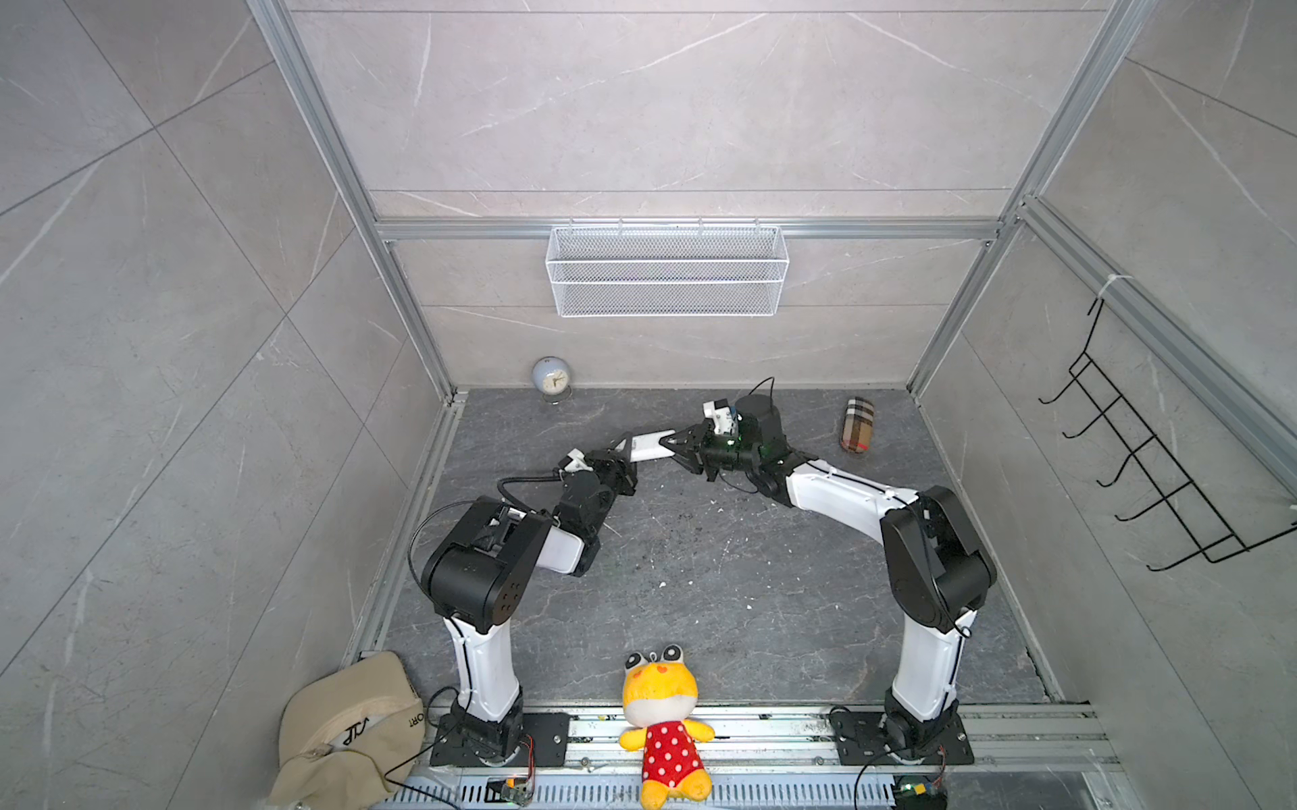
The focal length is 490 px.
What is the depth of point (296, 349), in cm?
75.9
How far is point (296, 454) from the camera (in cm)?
76.1
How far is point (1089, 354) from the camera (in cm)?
77.7
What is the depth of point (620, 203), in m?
0.91
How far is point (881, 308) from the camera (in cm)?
109.7
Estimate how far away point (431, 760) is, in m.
0.73
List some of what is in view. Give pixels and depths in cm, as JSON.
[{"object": "plaid cylindrical can", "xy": [856, 433], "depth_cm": 109.8}, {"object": "yellow frog plush toy", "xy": [660, 692], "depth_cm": 72.3}, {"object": "aluminium rail", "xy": [745, 742], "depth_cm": 76.4}, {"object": "small round clock", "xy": [551, 374], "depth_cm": 115.6}, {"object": "white wire mesh basket", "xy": [594, 277], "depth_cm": 90.0}, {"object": "beige cap", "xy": [350, 734], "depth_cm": 75.3}]
